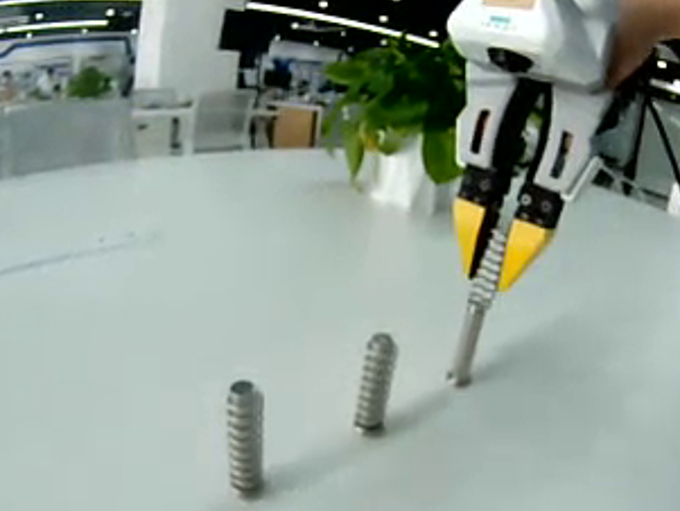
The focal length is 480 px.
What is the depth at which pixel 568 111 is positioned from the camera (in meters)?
0.227

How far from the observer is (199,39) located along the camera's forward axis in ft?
15.224

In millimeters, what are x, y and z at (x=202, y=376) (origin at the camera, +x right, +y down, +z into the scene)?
(-87, 73, 285)

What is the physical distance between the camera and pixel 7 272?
0.409 metres

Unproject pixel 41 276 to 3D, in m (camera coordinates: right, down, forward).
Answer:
(-0.290, 0.009, 0.403)

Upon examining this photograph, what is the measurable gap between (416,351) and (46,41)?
6412 millimetres

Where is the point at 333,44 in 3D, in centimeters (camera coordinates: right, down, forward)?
(-11.2, -283.3, 595.9)

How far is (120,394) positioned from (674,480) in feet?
1.130

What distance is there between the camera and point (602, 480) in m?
0.218

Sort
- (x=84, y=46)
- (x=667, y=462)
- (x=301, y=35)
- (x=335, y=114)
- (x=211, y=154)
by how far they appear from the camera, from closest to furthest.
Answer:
(x=667, y=462), (x=335, y=114), (x=211, y=154), (x=84, y=46), (x=301, y=35)

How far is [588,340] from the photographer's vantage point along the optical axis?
389 millimetres

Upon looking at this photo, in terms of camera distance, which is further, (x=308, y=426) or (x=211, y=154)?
(x=211, y=154)

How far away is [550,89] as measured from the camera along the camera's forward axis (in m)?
0.238

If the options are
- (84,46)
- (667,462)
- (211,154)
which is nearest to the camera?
(667,462)

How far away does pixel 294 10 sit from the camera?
5.855m

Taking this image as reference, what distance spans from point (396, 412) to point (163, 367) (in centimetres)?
15.1

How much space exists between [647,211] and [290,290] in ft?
4.619

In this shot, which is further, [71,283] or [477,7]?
[71,283]

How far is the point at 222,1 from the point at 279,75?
53.28 inches

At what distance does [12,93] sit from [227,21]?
3.245 meters

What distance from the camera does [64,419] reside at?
0.227 m

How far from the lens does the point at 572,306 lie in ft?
1.515

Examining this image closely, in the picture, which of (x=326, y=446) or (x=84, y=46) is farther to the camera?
(x=84, y=46)
